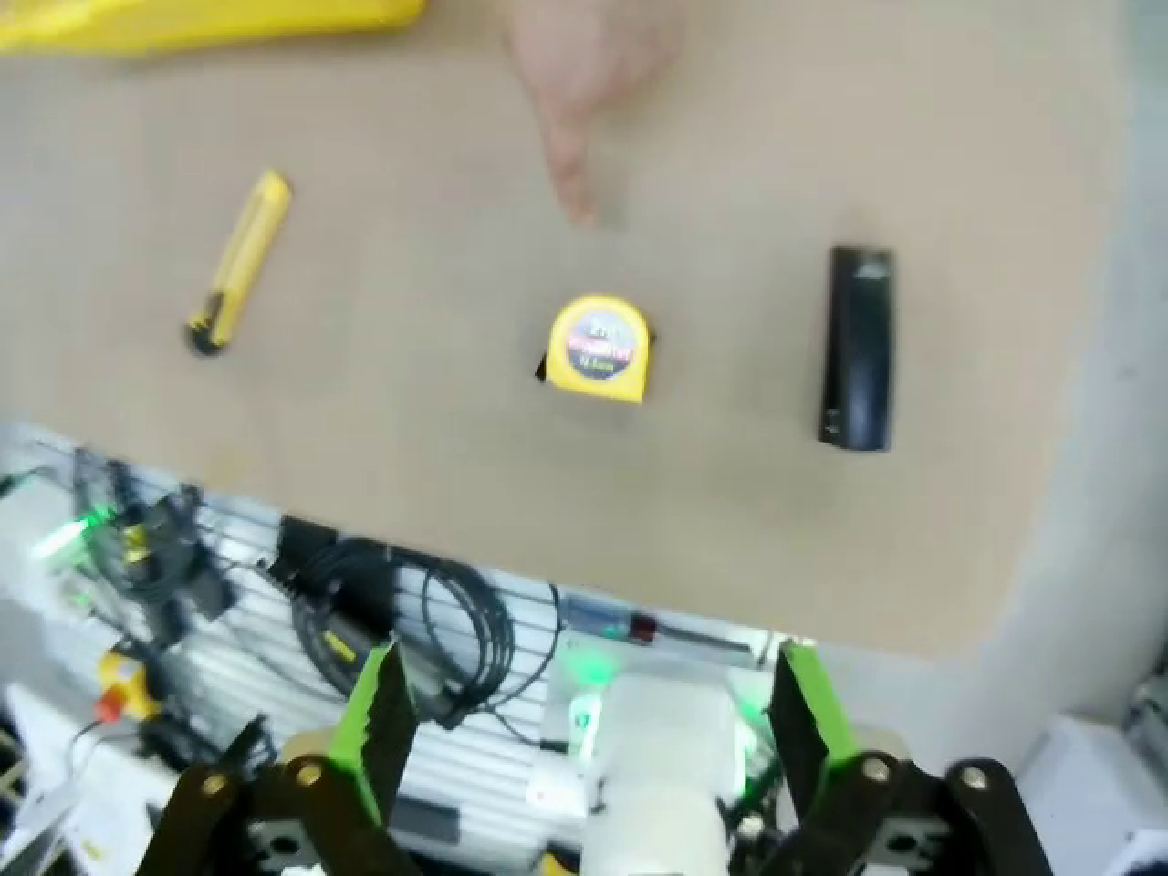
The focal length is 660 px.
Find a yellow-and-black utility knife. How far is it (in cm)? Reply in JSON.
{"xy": [239, 261], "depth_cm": 41.1}
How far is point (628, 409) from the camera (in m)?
0.410
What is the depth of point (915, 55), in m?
0.324
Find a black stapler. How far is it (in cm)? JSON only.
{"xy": [858, 349], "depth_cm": 33.8}
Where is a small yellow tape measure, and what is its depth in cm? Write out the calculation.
Location: (597, 349)
Edge pixels: (550, 336), (651, 355)
Apparent size = sqrt((651 - 550)**2 + (355 - 336)**2) = 103 px
True size ~ 5.9 cm
Distance from the camera = focal length * true size / apparent size = 660 * 5.9 / 103 = 37.8 cm
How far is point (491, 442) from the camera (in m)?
0.429
